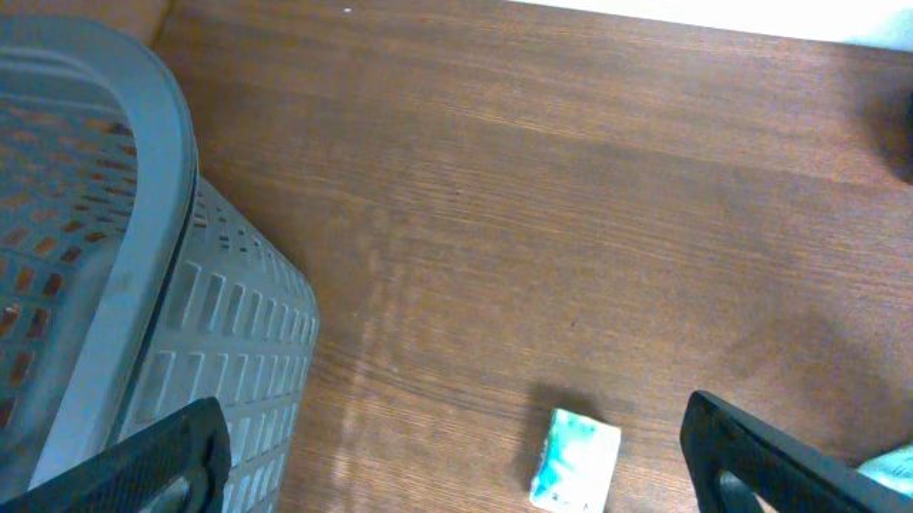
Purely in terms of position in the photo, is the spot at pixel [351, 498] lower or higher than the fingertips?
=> lower
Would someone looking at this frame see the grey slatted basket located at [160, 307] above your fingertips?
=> yes
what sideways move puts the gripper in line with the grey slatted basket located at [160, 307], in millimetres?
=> left by 99 millimetres
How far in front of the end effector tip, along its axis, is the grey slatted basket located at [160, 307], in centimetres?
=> 6.0 centimetres
